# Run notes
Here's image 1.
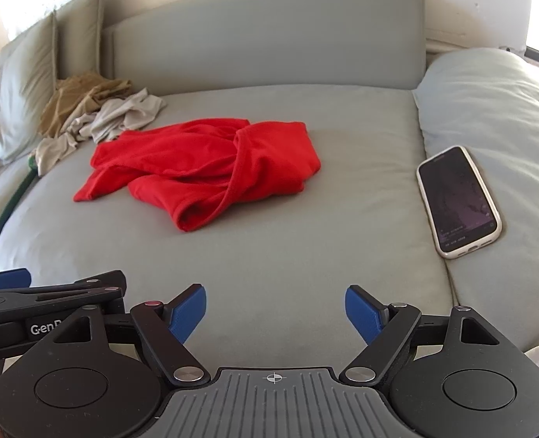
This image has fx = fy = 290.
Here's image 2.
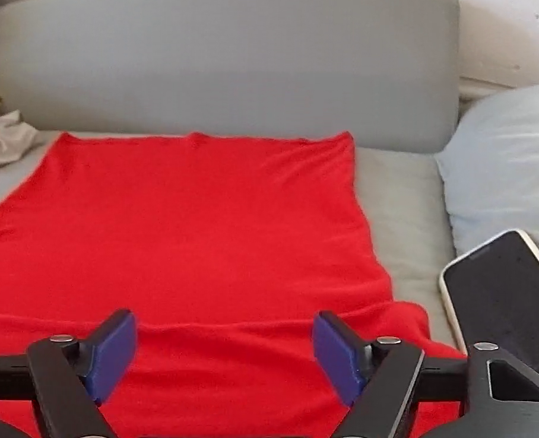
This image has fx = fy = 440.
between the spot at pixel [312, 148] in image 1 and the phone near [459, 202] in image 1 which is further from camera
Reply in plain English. Probably the spot at pixel [312, 148] in image 1.
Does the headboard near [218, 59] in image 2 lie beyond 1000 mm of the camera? no
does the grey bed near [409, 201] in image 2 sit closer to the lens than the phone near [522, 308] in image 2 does no
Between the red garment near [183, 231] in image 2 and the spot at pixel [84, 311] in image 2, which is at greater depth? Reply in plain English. The red garment near [183, 231] in image 2 is further away.
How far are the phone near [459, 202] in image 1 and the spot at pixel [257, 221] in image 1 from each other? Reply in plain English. Best guess: 237 mm.
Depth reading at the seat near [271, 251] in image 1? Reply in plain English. Maybe 297 mm.
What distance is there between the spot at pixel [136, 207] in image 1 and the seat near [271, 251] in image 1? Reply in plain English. The distance is about 211 mm.
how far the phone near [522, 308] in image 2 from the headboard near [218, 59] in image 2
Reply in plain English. roughly 528 mm
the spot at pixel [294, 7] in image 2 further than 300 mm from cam yes
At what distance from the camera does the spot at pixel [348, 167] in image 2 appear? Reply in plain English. Estimated at 479 mm.
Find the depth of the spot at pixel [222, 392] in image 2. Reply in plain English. About 206 mm from the camera.
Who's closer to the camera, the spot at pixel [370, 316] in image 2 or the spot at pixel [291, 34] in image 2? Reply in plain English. Closer: the spot at pixel [370, 316] in image 2
